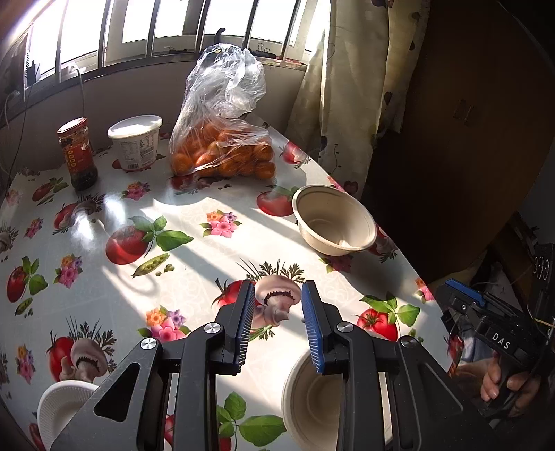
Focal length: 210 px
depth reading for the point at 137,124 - 319 mm
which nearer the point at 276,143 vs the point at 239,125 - the point at 239,125
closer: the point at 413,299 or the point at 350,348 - the point at 350,348
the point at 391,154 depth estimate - 855 mm
